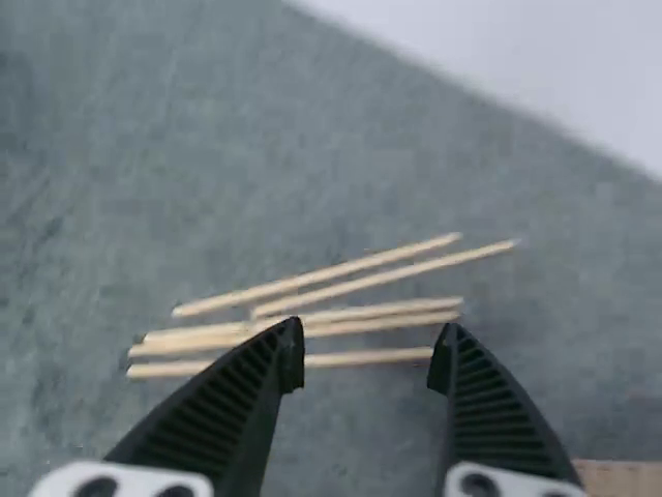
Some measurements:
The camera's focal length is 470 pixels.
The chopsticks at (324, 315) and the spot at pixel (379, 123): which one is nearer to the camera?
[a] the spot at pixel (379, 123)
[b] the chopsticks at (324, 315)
b
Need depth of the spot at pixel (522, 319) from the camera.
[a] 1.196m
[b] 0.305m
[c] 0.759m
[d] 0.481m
b
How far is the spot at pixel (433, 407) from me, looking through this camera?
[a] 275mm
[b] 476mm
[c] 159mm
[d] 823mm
a
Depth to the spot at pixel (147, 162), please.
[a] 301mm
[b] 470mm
a
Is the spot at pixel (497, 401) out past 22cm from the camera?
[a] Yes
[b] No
b
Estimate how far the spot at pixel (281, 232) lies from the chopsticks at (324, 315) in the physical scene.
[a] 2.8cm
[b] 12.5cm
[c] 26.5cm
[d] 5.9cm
d
